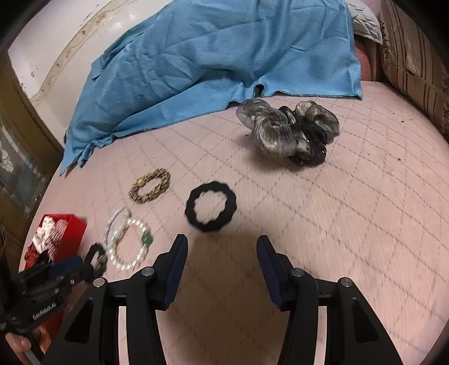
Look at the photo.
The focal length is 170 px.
For a 10 centimetres opening, is the black scrunchie located at (225, 217) narrow enough? Reply YES or NO.
YES
Which is farther out, the black scrunchie located at (225, 217) or the blue cloth?
The blue cloth
distance the black scrunchie located at (225, 217) and the blue cloth located at (198, 56)
Round it. Spell it out.
Thirty-two centimetres
